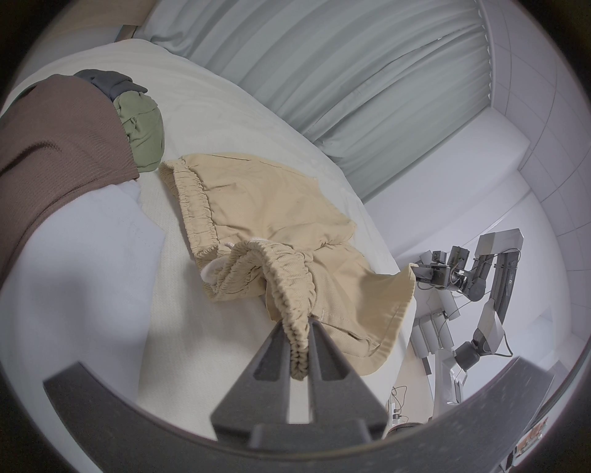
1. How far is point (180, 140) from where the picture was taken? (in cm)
Around 19.3cm.
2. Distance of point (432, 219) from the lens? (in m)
Its depth is about 1.655m.
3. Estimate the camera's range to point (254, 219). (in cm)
About 19.6cm from the camera.
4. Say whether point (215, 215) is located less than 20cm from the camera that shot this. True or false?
true
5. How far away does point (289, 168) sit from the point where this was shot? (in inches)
16.2in, roughly.
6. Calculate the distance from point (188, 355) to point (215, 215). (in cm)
It comes to 13.2cm.
